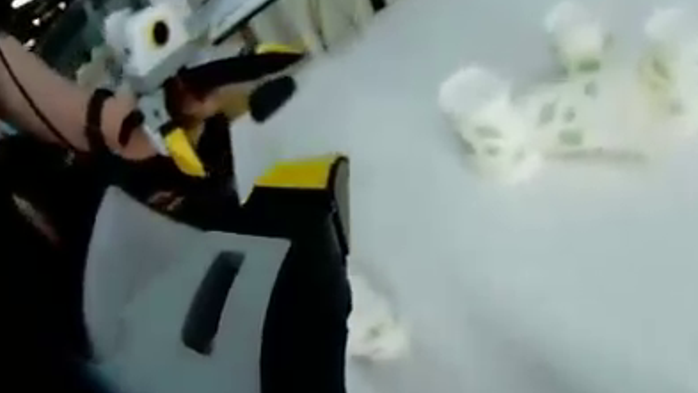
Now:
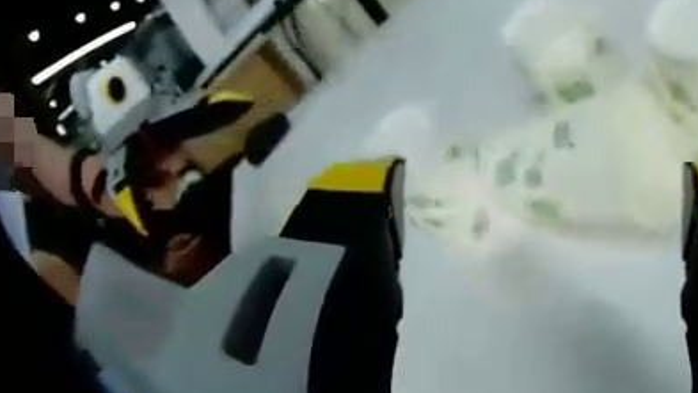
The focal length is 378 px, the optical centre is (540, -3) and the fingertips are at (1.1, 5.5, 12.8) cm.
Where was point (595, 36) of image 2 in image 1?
[607, 33]
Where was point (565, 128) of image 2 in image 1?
[591, 85]
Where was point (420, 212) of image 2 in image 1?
[481, 141]
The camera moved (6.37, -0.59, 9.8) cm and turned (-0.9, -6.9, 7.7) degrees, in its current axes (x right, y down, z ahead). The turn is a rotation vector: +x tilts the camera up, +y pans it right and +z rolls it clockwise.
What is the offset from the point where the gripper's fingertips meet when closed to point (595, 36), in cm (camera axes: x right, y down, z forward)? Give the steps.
Same point in image 1: (607, 33)
Lens distortion: small
With the camera's turn undone = (607, 33) rotated by (0.9, 6.9, -7.7) degrees = (659, 15)
Disparity in x = 659 - 595 = 64 px
Pixels from centre = 659 - 540 = 119 px
Depth = (focal length · move right - pixels from centre · move ahead) / disparity = (378 · 6.37 - 119 · 9.8) / 64 = (2407.86 - 1166.2) / 64 = 1241.66 / 64 = 19.4 cm
Right of the camera = (x - centre x) · depth / focal length = (595 - 540) · 19.4 / 378 = 2.8 cm
Down from the camera = (y - centre y) · depth / focal length = (36 - (-3)) · 19.4 / 378 = 2.0 cm
Offset = (right, down, depth) - fingertips = (2.8, 2.0, 19.4) - (1.1, 5.5, 12.8) = (1.7, -3.5, 6.6) cm
Between the fingers? no
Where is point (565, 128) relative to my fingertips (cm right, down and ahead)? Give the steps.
Same point in image 1: (591, 85)
Lens distortion: small
With the camera's turn undone = (591, 85) rotated by (0.9, 6.9, -7.7) degrees = (649, 70)
Disparity in x = 649 - 565 = 84 px
Pixels from centre = 649 - 540 = 109 px
Depth = (focal length · move right - pixels from centre · move ahead) / disparity = (378 · 6.37 - 109 · 9.8) / 84 = (2407.86 - 1068.2) / 84 = 1339.66 / 84 = 15.9 cm
Right of the camera ≈ 1.1 cm
Down from the camera ≈ 5.8 cm
Offset = (right, down, depth) - fingertips = (1.1, 5.8, 15.9) - (1.1, 5.5, 12.8) = (0.0, 0.3, 3.1) cm
Between the fingers? no
